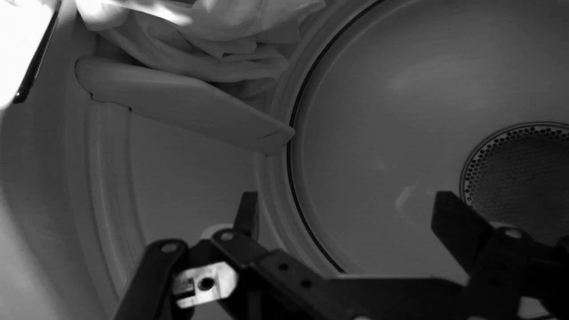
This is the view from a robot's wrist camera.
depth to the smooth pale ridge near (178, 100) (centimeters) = 42.3
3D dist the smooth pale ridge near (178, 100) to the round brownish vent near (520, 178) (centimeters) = 53.2
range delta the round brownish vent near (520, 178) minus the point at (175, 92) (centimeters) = 11.3
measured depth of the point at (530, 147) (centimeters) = 51.4
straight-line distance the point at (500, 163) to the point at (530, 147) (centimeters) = 4.8
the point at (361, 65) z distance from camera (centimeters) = 64.0
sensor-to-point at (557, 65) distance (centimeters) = 48.9
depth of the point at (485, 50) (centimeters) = 53.5
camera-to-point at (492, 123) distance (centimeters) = 53.6
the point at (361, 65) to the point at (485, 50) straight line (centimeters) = 20.7
